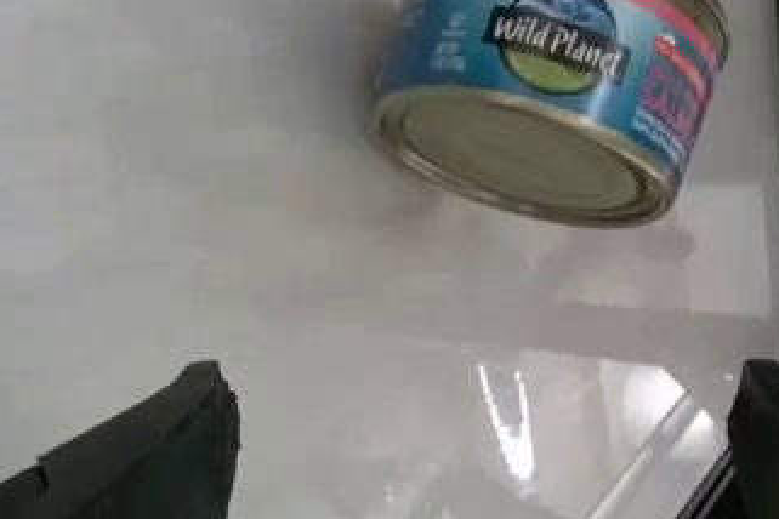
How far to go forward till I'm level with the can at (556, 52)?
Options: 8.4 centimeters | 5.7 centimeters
8.4 centimeters
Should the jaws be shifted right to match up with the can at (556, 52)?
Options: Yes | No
Yes
